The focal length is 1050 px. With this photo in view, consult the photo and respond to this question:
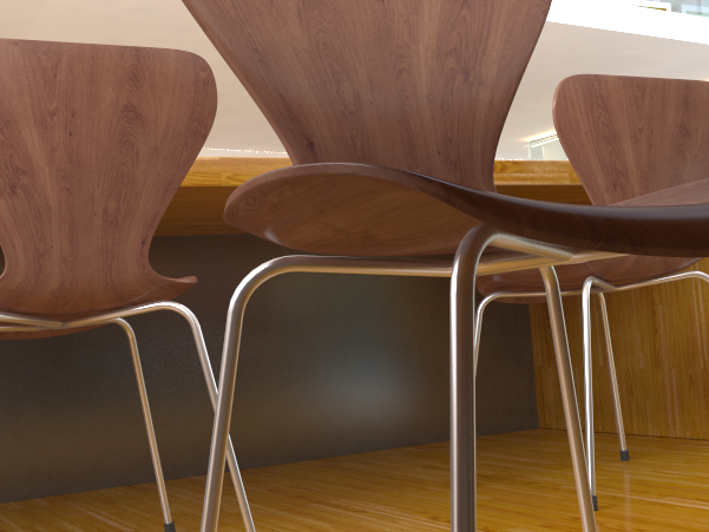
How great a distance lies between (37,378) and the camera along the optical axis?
2.24 meters

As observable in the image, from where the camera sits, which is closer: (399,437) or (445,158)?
(445,158)

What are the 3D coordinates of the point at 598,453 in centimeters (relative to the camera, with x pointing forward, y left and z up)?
(228, -53, -41)

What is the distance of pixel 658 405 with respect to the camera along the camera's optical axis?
2.49 m

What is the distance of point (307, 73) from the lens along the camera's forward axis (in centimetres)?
82

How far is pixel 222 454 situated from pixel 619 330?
1.98 meters

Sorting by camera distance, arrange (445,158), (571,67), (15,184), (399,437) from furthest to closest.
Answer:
1. (571,67)
2. (399,437)
3. (15,184)
4. (445,158)

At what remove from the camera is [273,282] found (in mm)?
2531

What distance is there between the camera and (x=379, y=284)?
2.67 m

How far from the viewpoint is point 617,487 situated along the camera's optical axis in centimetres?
183

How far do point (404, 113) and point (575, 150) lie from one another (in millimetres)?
903

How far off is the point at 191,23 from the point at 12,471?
19.4 ft

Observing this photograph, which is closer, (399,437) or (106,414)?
(106,414)

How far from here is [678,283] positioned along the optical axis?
242 cm

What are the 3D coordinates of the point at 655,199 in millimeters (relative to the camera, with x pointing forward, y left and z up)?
(842, -240, 53)

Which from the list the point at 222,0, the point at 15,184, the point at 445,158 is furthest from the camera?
the point at 15,184

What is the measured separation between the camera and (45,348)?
7.40 ft

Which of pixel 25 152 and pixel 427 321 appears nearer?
pixel 25 152

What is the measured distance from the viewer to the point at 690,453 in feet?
7.14

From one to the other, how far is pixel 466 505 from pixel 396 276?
7.27 ft

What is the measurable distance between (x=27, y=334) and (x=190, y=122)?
0.45 metres

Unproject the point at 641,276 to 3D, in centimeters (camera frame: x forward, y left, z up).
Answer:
(184, -50, -2)

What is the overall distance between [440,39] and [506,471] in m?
1.38
